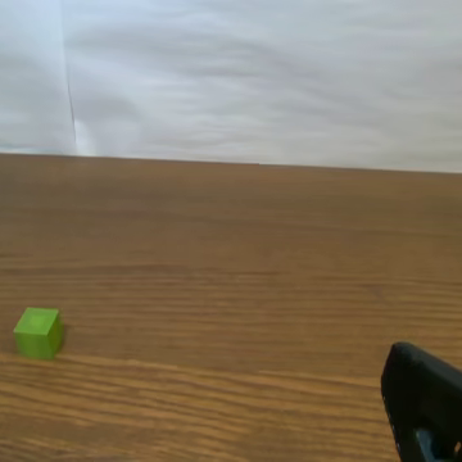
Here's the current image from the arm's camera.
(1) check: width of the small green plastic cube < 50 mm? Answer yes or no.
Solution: yes
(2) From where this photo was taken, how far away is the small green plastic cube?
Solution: 308 mm
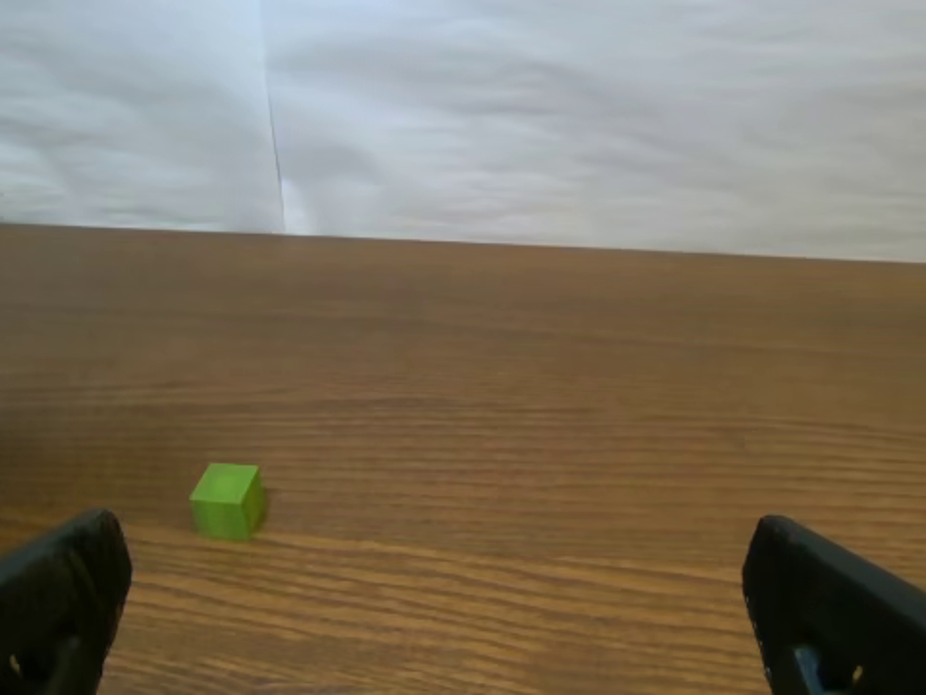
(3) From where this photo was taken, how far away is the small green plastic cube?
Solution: 308 mm
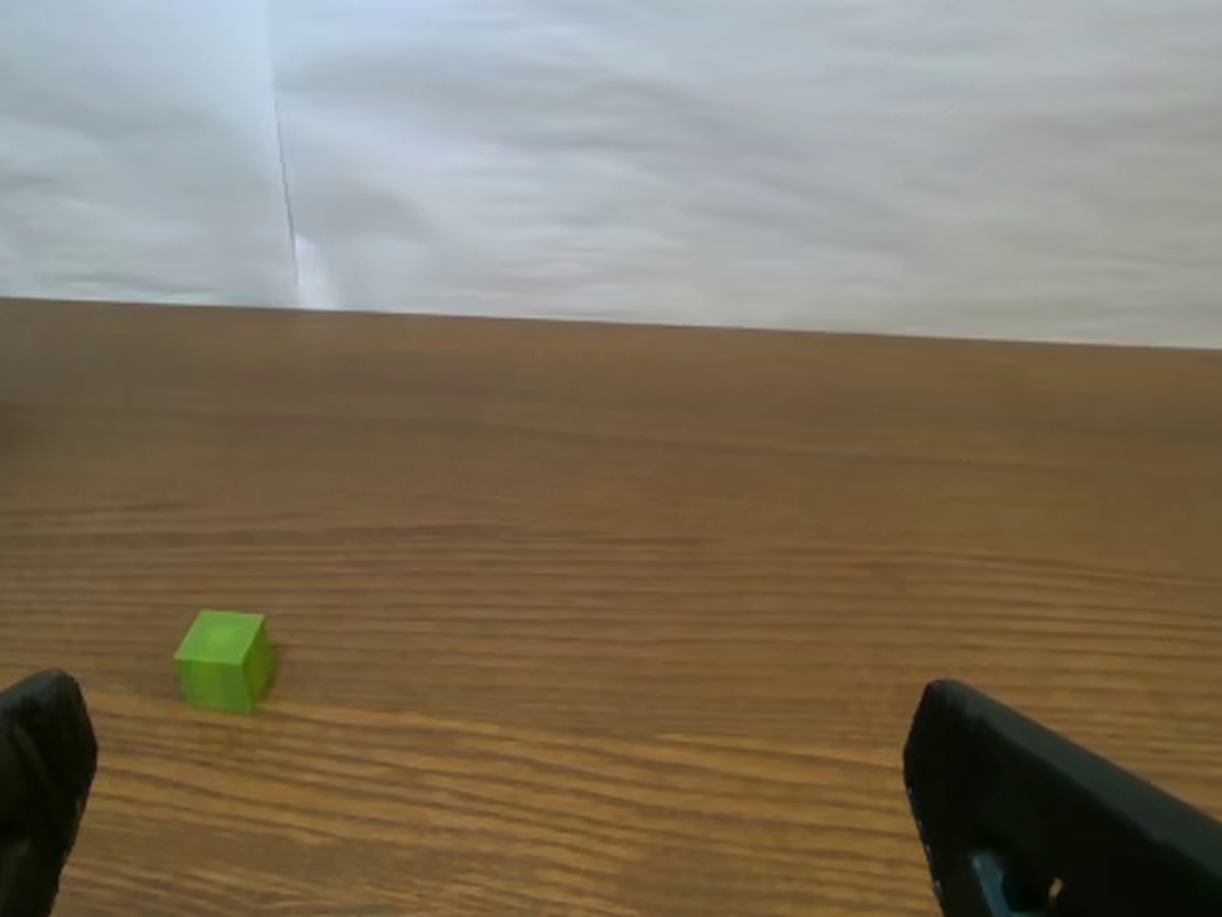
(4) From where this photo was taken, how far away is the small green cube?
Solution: 308 mm
